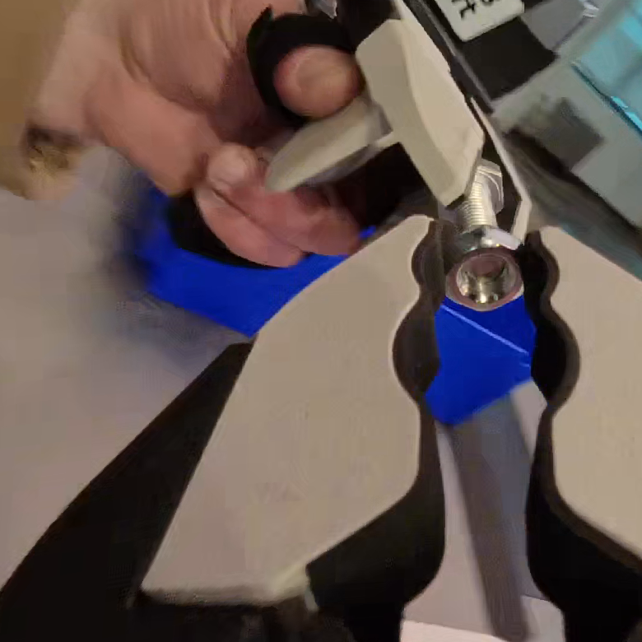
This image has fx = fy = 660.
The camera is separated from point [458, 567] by 44.7 cm.
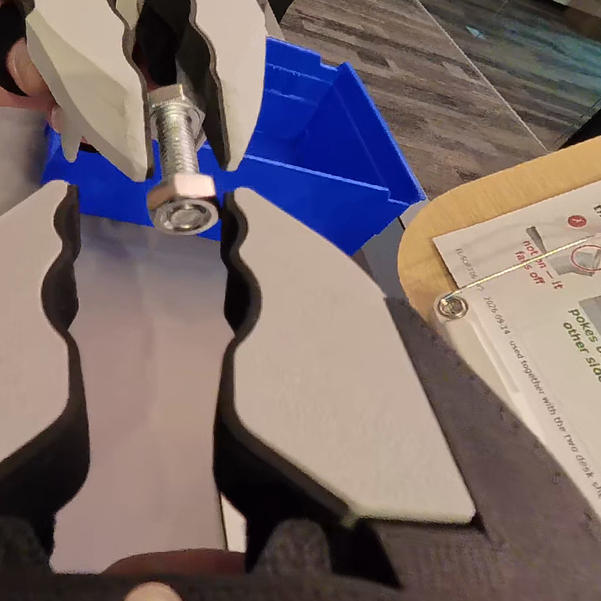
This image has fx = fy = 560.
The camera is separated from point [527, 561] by 7.1 cm.
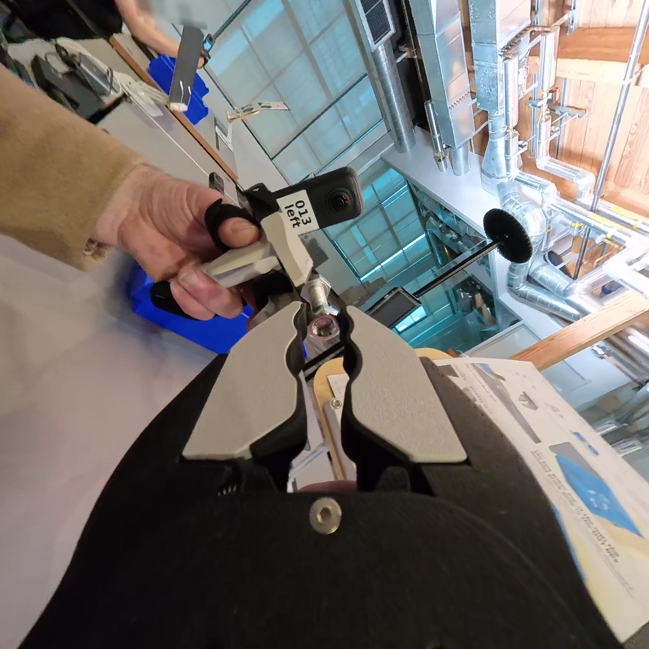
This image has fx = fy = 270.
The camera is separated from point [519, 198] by 285.4 cm.
